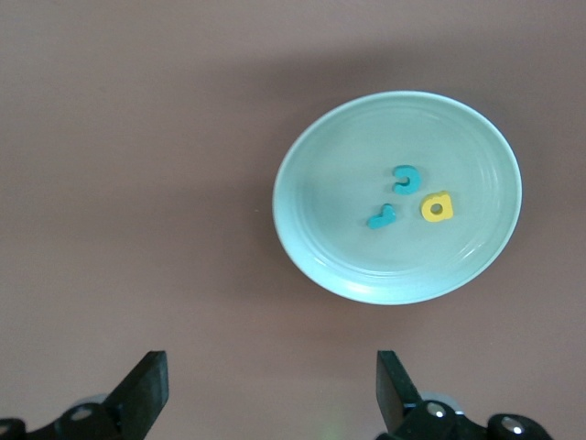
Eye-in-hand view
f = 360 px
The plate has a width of 19.4 centimetres.
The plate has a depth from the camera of 30.6 centimetres.
